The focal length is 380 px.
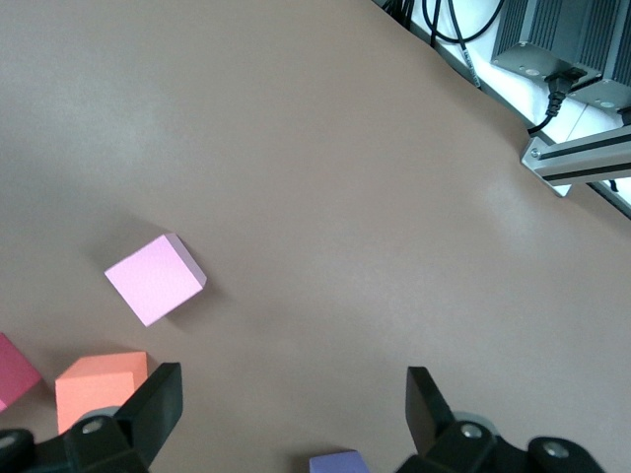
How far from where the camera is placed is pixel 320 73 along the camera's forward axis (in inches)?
16.80

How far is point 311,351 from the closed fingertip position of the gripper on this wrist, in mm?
278

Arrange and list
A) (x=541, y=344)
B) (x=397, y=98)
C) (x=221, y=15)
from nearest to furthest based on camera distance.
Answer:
(x=221, y=15) → (x=397, y=98) → (x=541, y=344)

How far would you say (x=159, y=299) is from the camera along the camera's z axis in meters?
0.340

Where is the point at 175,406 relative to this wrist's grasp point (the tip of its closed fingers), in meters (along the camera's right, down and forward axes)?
(-0.044, 0.001, -0.019)

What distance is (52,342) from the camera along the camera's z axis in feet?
1.238

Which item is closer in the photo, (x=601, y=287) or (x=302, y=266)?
(x=302, y=266)

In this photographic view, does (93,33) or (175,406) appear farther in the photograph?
(93,33)

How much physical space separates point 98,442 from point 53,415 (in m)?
0.373

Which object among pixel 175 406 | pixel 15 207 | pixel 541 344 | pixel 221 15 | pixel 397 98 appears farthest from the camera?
pixel 541 344

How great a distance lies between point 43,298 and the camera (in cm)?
37.5

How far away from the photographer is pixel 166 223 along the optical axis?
0.397 meters

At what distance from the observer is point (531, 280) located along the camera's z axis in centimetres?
49.6

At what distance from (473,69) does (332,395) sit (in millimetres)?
430

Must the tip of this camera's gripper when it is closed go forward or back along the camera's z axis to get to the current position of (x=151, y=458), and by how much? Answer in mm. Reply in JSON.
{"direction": "back", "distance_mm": 39}

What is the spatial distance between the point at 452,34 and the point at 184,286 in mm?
426

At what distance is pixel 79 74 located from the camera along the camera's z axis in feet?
1.228

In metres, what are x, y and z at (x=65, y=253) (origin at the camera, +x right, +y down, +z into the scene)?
(-0.252, 0.013, 0.377)

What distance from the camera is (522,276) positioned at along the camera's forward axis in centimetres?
49.2

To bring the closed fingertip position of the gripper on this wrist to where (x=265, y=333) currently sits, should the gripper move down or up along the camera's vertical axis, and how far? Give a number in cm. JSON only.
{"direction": "down", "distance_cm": 4.1}

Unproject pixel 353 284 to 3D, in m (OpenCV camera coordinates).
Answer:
(0.040, 0.050, 0.443)

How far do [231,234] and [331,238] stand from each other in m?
0.112

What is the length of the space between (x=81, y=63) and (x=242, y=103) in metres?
0.159

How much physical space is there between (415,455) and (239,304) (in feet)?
1.134

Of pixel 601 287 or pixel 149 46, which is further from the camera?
pixel 601 287

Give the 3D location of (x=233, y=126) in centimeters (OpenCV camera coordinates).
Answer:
(-9.1, -12.2, 40.8)

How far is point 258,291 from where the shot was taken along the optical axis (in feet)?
1.378
